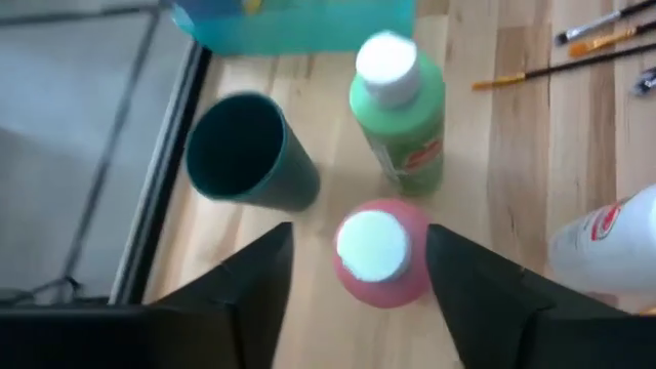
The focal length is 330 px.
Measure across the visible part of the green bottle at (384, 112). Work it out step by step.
Actual span ≈ 4.6 cm
Endpoints: (352, 112), (442, 114)
Span in pixels = √((442 − 352)² + (114 − 112)²) = 90 px
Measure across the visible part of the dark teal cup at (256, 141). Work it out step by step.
Actual span ≈ 7.9 cm
Endpoints: (247, 202), (264, 95)
Span in pixels = √((264 − 247)² + (202 − 95)²) = 108 px
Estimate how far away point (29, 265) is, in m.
1.620
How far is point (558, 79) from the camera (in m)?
0.280
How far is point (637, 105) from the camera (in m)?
0.256
